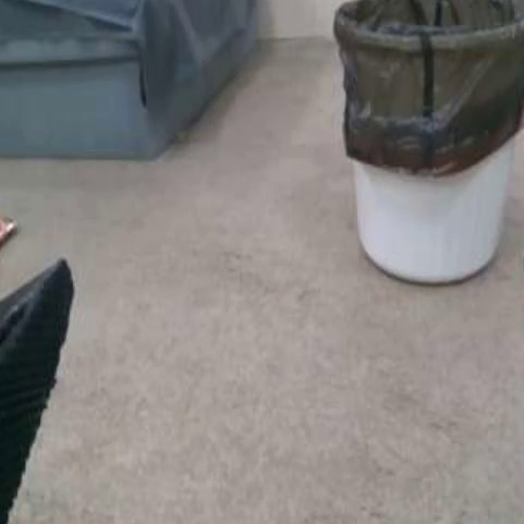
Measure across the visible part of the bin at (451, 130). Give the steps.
Physical size ~ 21.9 cm
Edge pixels: (344, 134), (520, 128)
Size in the image = sqrt((520 - 344)**2 + (134 - 128)**2) = 176 px
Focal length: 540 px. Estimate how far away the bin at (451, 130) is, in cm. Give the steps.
Distance = focal length * physical size / size in the image = 540 * 21.9 / 176 = 67.2 cm
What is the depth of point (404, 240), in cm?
74.2
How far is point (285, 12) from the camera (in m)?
1.80
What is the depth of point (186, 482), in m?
0.55
